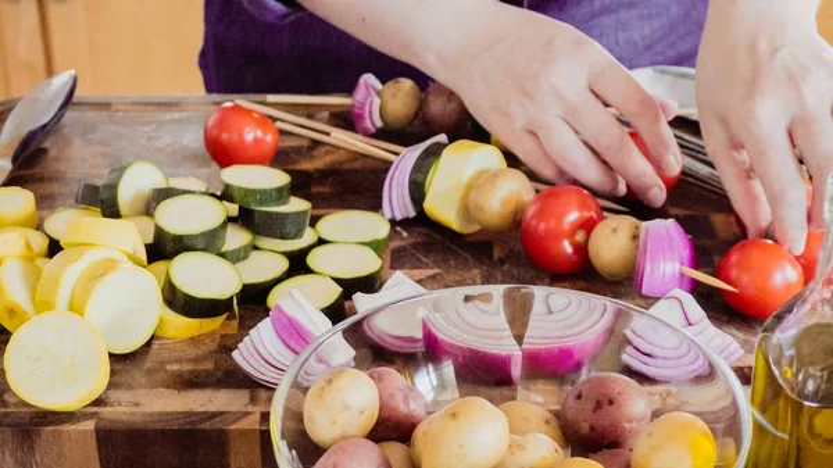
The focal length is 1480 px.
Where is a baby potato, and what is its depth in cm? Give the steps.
Pixel: (340, 407)
Edge pixels: (310, 436), (369, 378)
Size in pixels = sqrt((369 - 310)^2 + (436 - 378)^2) = 83 px
Physical size: about 3.0 cm
Distance from the camera = focal length * physical size / size in pixels = 1480 * 3.0 / 83 = 53.5 cm
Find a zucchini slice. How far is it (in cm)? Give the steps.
Pixel: (118, 303)
Edge pixels: (90, 264), (146, 342)
Size in pixels = sqrt((146 - 90)^2 + (342 - 264)^2) = 96 px
Physical size: about 4.2 cm
Distance from the camera = focal length * physical size / size in pixels = 1480 * 4.2 / 96 = 64.8 cm
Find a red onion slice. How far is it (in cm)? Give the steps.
Pixel: (565, 333)
Edge pixels: (524, 367), (604, 303)
Size in pixels = sqrt((604 - 524)^2 + (367 - 303)^2) = 102 px
Physical size: about 4.1 cm
Distance from the camera = focal length * physical size / size in pixels = 1480 * 4.1 / 102 = 59.5 cm
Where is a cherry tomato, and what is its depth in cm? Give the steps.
Pixel: (760, 277)
Edge pixels: (718, 275), (803, 278)
Size in pixels = sqrt((803 - 718)^2 + (278 - 275)^2) = 85 px
Physical size: about 3.9 cm
Distance from the camera = focal length * physical size / size in pixels = 1480 * 3.9 / 85 = 67.9 cm
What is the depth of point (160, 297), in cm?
66.0
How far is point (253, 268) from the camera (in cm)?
70.2
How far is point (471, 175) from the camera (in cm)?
76.5
